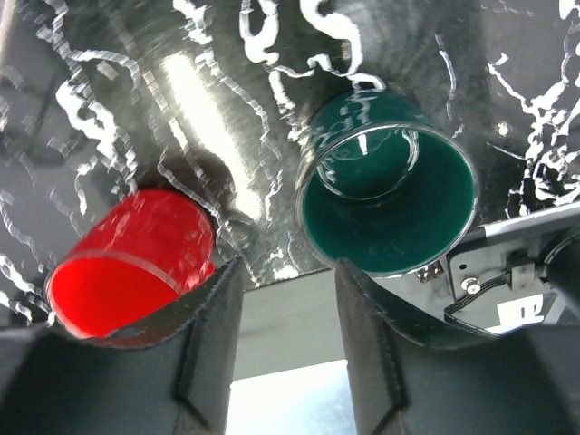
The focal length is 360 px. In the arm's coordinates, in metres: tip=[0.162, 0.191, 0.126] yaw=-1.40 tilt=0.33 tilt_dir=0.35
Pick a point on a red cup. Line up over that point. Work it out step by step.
Red cup: pixel (146, 254)
Spot straight below the gripper: (294, 222)
Offset right in the image ≈ -0.086 m
Offset up in the image ≈ -0.028 m
Image right, in the arm's axes = (cos(yaw), sin(yaw)) = (cos(-1.40), sin(-1.40)) = (0.170, -0.985)
Image up, in the arm's axes = (-sin(yaw), cos(yaw)) = (0.985, 0.170)
Move = offset right · image right + offset up · image up = -0.086 · (0.170, -0.985) + (-0.028) · (0.985, 0.170) = (-0.042, 0.080) m
Goal = tip + move = (0.162, 0.191) + (-0.042, 0.080) = (0.120, 0.271) m
Length of the move = √((-0.042)² + 0.080²) = 0.090 m
Lined up before the move (within 0.02 m)? 0.090 ≥ 0.02, so no
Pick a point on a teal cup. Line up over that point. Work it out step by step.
Teal cup: pixel (387, 189)
Spot straight below the gripper: (294, 222)
Offset right in the image ≈ 0.062 m
Offset up in the image ≈ -0.021 m (measured parallel to the ground, though from here the point appears above the landing spot)
Image right, in the arm's axes = (cos(yaw), sin(yaw)) = (cos(-1.40), sin(-1.40)) = (0.170, -0.985)
Image up, in the arm's axes = (-sin(yaw), cos(yaw)) = (0.985, 0.170)
Move = offset right · image right + offset up · image up = 0.062 · (0.170, -0.985) + (-0.021) · (0.985, 0.170) = (-0.010, -0.065) m
Goal = tip + move = (0.162, 0.191) + (-0.010, -0.065) = (0.152, 0.126) m
Length of the move = √((-0.010)² + (-0.065)²) = 0.066 m
Lined up before the move (within 0.02 m)? 0.066 ≥ 0.02, so no
